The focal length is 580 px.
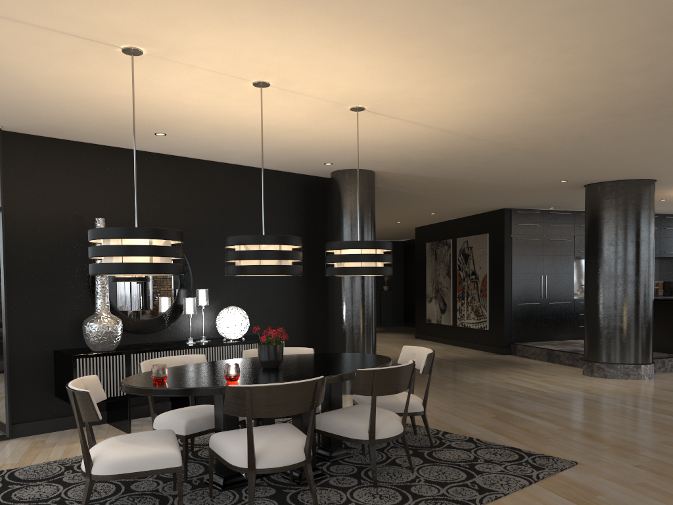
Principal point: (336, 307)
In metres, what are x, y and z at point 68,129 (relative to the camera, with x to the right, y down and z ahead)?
(-2.35, -1.57, 5.10)

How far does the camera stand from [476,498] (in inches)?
141

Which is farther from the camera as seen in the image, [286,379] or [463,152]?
[463,152]

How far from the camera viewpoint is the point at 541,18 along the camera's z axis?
10.00 feet

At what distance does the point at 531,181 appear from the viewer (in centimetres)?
794

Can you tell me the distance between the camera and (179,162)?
6180mm

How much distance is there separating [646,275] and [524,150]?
10.4 ft

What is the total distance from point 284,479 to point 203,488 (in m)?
0.54

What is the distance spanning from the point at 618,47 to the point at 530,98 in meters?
0.97

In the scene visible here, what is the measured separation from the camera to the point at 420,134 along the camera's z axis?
5398mm

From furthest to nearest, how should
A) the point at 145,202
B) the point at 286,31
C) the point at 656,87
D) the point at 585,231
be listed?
the point at 585,231 → the point at 145,202 → the point at 656,87 → the point at 286,31

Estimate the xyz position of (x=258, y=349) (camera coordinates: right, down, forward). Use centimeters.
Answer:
(-54, 29, 406)

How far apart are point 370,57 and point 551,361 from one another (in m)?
7.52

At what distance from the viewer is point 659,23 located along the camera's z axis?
3.12 m

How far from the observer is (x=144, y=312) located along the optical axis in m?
5.95

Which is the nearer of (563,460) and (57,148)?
(563,460)

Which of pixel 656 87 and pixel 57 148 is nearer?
pixel 656 87

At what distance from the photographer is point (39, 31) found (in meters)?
3.15

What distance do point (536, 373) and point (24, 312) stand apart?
22.1 feet

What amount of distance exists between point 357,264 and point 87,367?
2.55 meters

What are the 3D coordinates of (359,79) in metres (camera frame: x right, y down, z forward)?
(0.16, -1.55, 3.93)

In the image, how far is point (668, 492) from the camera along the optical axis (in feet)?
12.2

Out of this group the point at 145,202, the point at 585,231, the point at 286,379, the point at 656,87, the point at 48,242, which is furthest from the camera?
the point at 585,231
